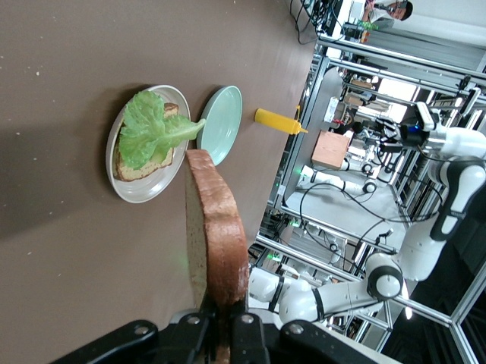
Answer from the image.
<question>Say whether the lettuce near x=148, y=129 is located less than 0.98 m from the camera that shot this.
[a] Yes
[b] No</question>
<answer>[a] Yes</answer>
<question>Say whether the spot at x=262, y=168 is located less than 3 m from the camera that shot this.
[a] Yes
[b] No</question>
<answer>[a] Yes</answer>
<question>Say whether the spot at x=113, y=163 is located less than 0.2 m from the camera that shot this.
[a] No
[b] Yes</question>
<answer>[a] No</answer>
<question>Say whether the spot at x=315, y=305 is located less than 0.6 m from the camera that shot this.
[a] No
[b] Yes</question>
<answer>[a] No</answer>
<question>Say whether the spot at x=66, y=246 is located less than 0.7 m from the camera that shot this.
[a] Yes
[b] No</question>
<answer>[a] Yes</answer>
